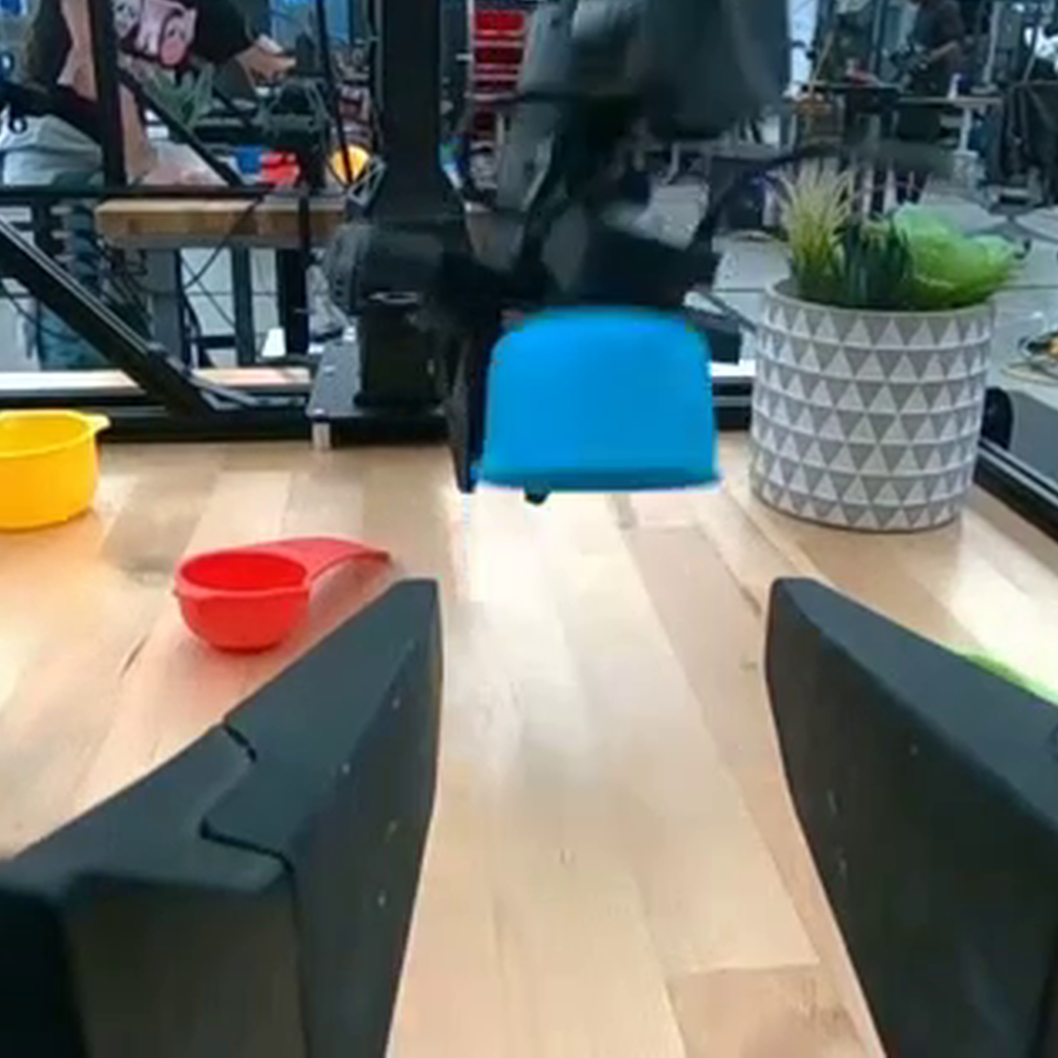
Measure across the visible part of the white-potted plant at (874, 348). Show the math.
True size ≈ 17.9 cm
Endpoints: (837, 526), (903, 210)
Apparent size = √((903 - 837)² + (526 - 210)²) = 323 px
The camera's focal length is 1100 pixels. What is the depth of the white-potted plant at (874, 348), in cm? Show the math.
Distance from the camera = focal length × true size / apparent size = 1100 × 17.9 / 323 = 61.0 cm
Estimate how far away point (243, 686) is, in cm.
45.4
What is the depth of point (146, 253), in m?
2.010
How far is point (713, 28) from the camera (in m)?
0.377
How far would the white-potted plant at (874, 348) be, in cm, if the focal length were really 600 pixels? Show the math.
Distance from the camera = focal length × true size / apparent size = 600 × 17.9 / 323 = 33.3 cm
